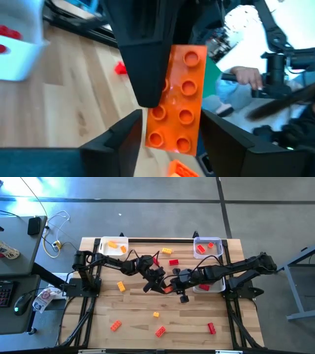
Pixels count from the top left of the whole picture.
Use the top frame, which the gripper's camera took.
> which way in the cam pic up or down so the jaws face the block at (178, 102)
Looks like up.
